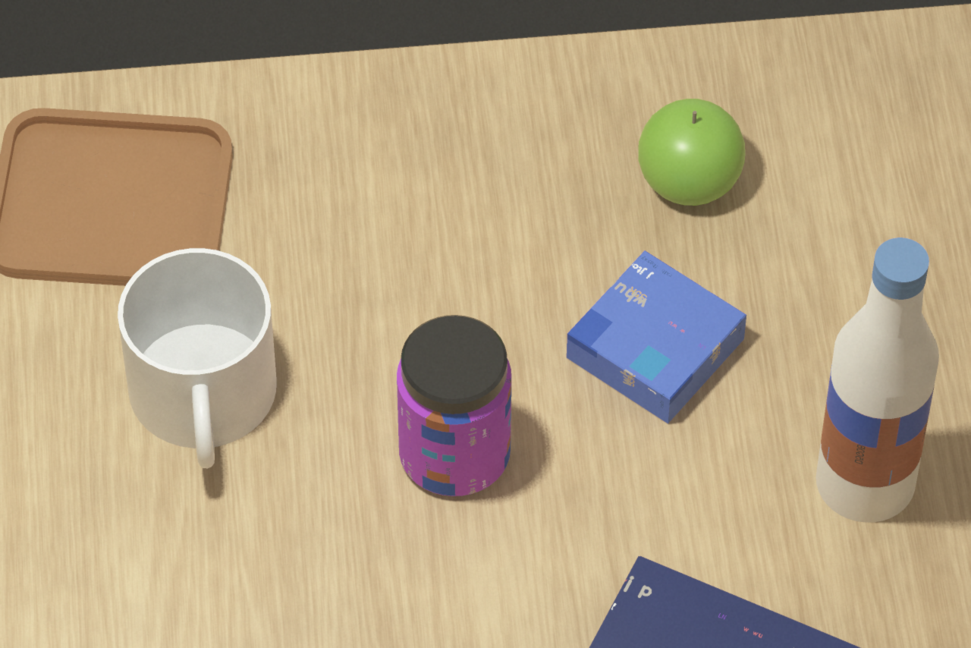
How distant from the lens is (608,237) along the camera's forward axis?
93.87 inches

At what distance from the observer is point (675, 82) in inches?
96.57

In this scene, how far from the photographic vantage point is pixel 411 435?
2236 millimetres

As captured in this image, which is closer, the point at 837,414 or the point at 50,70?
the point at 837,414

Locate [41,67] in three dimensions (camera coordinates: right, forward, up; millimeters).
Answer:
(-415, 3552, 240)

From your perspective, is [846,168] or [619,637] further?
[846,168]

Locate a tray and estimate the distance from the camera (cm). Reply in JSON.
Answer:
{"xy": [108, 192], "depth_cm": 239.9}

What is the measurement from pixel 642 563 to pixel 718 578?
0.052 metres

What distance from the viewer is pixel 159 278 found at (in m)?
2.288

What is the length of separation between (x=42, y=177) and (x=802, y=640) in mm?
579

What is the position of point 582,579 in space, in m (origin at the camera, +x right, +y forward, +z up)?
(0.058, 2.246, -0.151)

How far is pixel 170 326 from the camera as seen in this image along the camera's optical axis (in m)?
2.334

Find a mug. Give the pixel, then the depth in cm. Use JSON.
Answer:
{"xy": [198, 349], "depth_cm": 233.1}

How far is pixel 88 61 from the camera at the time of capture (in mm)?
3556

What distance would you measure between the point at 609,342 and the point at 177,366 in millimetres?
265

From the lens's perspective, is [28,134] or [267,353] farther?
[28,134]

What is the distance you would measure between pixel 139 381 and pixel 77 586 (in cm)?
12.7

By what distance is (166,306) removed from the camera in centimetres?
231.4

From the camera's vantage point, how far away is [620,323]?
2313 mm
